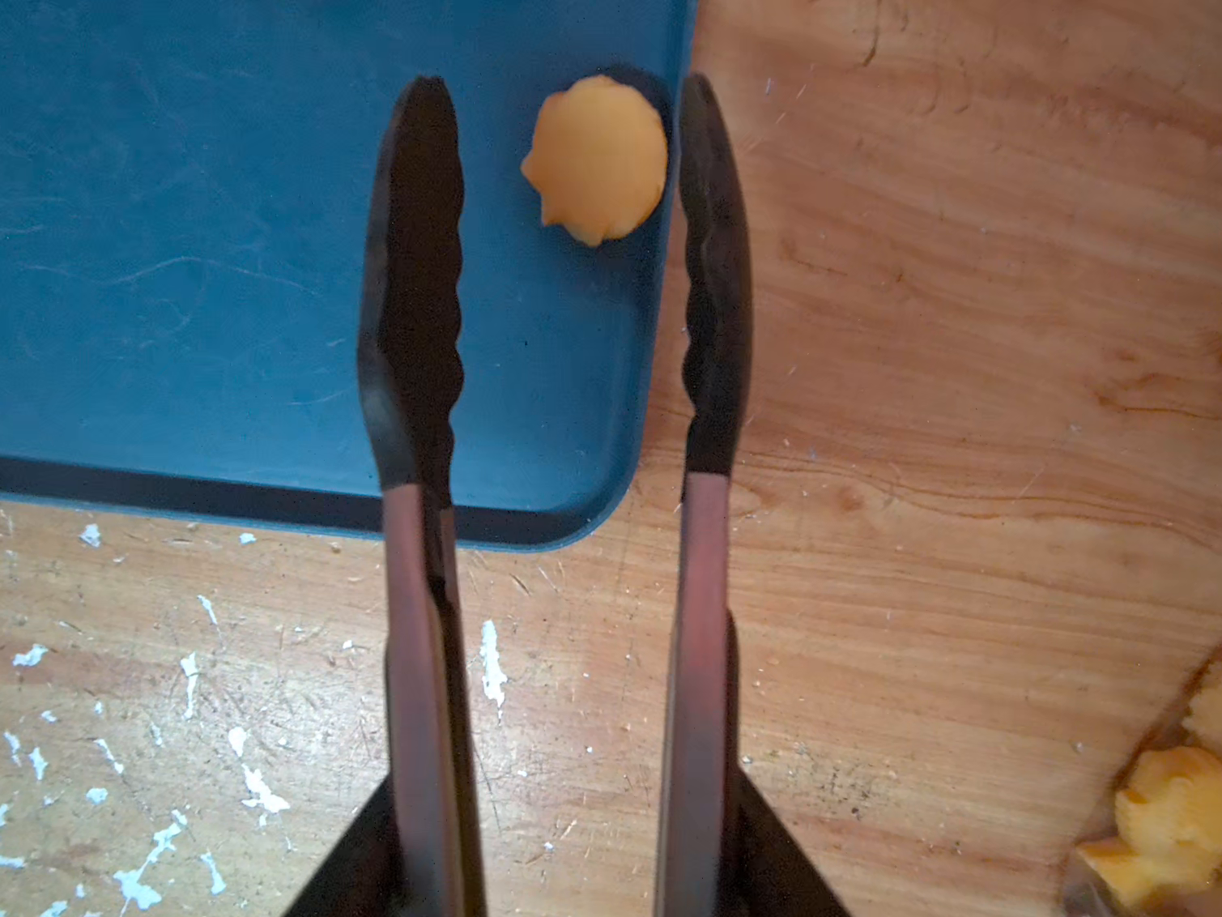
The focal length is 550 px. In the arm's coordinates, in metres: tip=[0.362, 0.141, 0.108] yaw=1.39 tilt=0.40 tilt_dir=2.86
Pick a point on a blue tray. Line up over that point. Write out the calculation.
Blue tray: at (89, 180)
Spot straight below the gripper: (559, 610)
Gap right in the image ≈ -0.145 m
Gap up in the image ≈ 0.129 m
Image right, in the arm's axes = (cos(yaw), sin(yaw)) = (cos(1.39), sin(1.39)) = (0.180, 0.984)
Image up, in the arm's axes = (-sin(yaw), cos(yaw)) = (-0.984, 0.180)
Move = gap right × image right + gap up × image up = -0.145 × (0.180, 0.984) + 0.129 × (-0.984, 0.180) = (-0.153, -0.119) m
New position = tip + move = (0.362, 0.141) + (-0.153, -0.119) = (0.209, 0.022) m
Length of the move = √((-0.153)² + (-0.119)²) = 0.194 m
Already lined up (within 0.02 m)? 0.194 ≥ 0.02, so no
